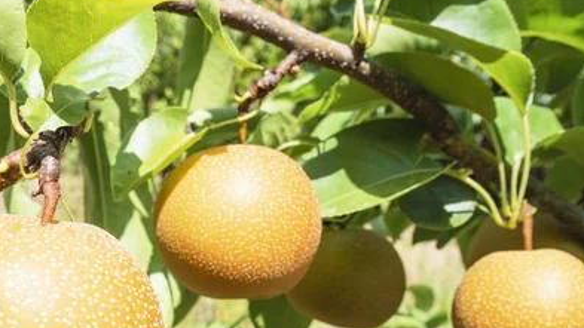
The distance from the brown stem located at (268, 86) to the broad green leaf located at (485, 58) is ten centimetres.
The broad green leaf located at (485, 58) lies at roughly fifty-three centimetres from the camera.
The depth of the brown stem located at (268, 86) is fifty centimetres.
